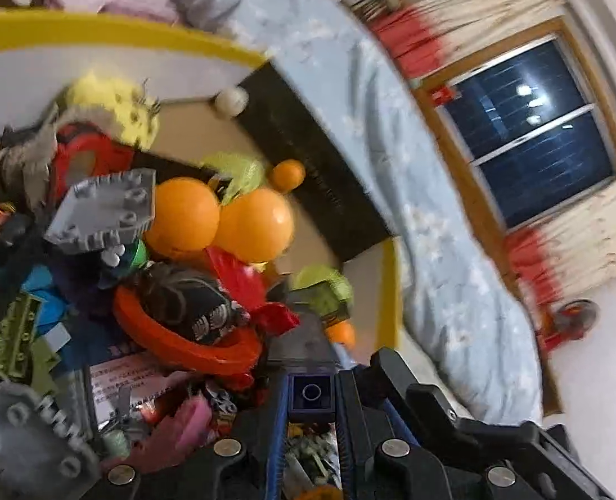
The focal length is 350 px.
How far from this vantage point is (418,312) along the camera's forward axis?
60.4cm

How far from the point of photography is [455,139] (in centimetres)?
256.7

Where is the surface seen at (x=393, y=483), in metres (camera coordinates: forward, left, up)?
(0.065, -0.020, -0.054)

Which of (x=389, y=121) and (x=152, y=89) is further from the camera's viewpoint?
(x=389, y=121)

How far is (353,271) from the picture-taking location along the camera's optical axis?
471mm

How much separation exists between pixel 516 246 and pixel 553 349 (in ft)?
3.06

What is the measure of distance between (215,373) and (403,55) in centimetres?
250.2

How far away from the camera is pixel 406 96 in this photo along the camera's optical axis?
2.740 ft

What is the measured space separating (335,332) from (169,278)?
18.9cm

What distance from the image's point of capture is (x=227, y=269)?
0.16m

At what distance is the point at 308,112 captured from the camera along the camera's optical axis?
1.451 feet

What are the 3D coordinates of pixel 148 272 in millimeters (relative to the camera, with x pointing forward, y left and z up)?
(130, 65, -8)

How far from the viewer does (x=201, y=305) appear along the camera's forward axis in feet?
0.42

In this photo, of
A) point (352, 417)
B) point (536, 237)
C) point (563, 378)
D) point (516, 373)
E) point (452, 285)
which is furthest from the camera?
point (536, 237)

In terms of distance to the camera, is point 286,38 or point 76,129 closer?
point 76,129

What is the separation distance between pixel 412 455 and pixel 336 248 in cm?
43.8

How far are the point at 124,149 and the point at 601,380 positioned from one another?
111.60 inches

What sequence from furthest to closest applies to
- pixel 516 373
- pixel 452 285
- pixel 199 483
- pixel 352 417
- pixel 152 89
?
1. pixel 516 373
2. pixel 452 285
3. pixel 152 89
4. pixel 352 417
5. pixel 199 483

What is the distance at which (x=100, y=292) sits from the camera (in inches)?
4.61

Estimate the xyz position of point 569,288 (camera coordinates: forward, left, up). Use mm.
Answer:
(2501, -2392, -271)

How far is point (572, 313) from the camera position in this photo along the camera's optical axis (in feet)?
7.13

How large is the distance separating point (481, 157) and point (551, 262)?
1.10 metres
